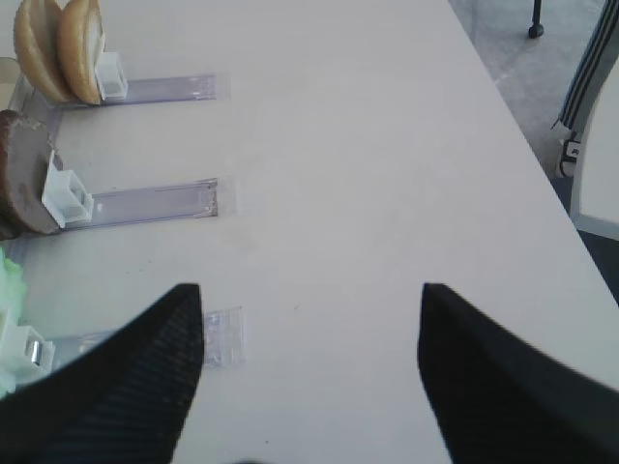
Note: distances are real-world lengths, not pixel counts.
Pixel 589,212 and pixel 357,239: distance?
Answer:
~222 millimetres
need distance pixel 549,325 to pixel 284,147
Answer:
~237 millimetres
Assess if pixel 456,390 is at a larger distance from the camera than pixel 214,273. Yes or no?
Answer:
no
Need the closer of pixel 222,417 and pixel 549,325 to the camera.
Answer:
pixel 222,417
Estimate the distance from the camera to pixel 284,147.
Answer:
~398 millimetres
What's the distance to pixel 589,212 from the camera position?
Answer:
~416 millimetres
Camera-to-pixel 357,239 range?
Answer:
~345 millimetres
